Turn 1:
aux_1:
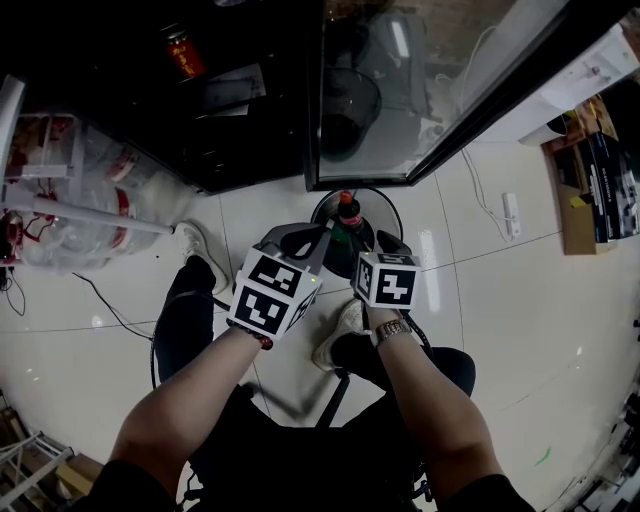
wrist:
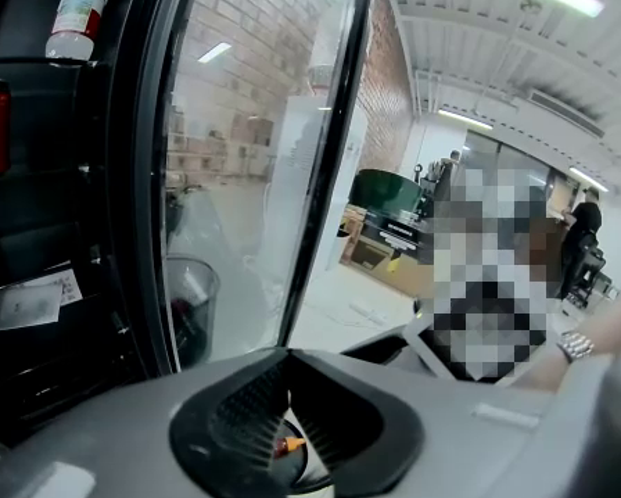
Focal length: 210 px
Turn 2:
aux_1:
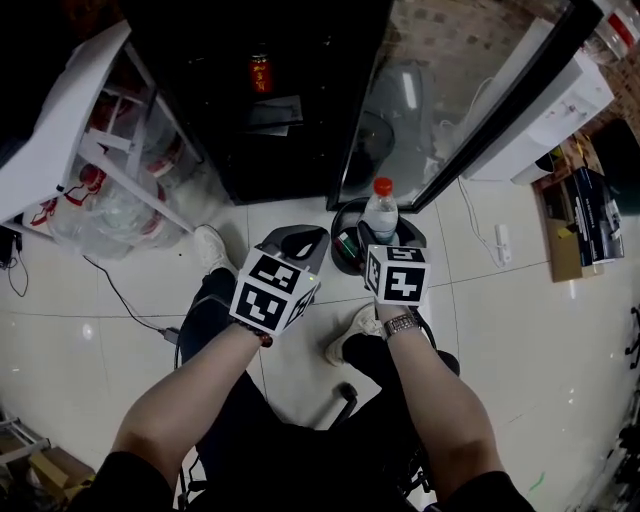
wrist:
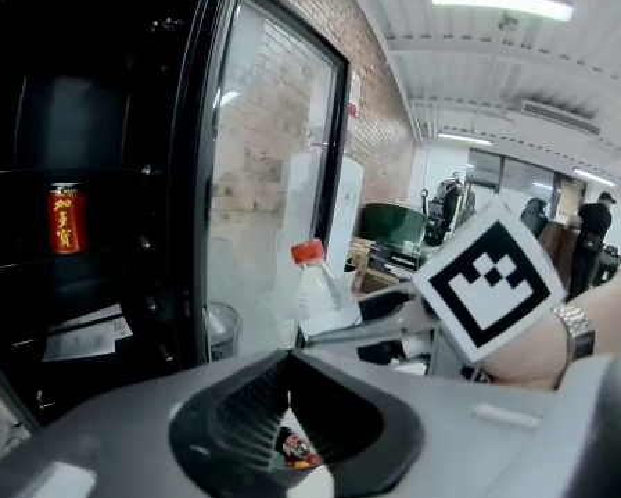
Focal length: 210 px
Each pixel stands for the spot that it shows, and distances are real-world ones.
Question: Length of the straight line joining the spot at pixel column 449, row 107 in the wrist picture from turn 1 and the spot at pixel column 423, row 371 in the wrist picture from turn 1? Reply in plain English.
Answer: The spot at pixel column 449, row 107 in the wrist picture from turn 1 and the spot at pixel column 423, row 371 in the wrist picture from turn 1 are 5599 mm apart.

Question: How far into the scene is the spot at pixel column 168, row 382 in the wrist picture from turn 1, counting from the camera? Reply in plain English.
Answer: The camera sees the spot at pixel column 168, row 382 in the wrist picture from turn 1 at a depth of 58 mm.

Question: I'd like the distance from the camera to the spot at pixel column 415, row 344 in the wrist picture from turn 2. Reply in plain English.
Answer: The spot at pixel column 415, row 344 in the wrist picture from turn 2 has a depth from the camera of 134 mm.

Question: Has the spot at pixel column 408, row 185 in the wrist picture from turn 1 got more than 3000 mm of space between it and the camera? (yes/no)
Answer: no

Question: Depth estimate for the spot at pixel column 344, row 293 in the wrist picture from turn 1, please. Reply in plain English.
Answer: The spot at pixel column 344, row 293 in the wrist picture from turn 1 is at a depth of 1095 mm.

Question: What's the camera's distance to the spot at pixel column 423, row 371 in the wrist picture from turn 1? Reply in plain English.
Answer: The camera sees the spot at pixel column 423, row 371 in the wrist picture from turn 1 at a depth of 113 mm.

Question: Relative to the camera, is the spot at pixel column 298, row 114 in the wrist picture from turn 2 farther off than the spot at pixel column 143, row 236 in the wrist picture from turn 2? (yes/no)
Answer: yes

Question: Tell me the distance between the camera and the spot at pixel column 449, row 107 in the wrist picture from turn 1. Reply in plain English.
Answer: The camera sees the spot at pixel column 449, row 107 in the wrist picture from turn 1 at a depth of 3685 mm.

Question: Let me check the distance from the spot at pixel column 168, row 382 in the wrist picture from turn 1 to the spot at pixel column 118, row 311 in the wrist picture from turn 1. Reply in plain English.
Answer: The real-world distance between the spot at pixel column 168, row 382 in the wrist picture from turn 1 and the spot at pixel column 118, row 311 in the wrist picture from turn 1 is approximately 354 mm.

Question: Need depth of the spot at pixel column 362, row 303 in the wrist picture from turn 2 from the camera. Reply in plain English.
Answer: From the lens, the spot at pixel column 362, row 303 in the wrist picture from turn 2 is about 232 mm away.

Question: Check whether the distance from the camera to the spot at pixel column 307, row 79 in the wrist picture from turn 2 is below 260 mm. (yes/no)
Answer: no

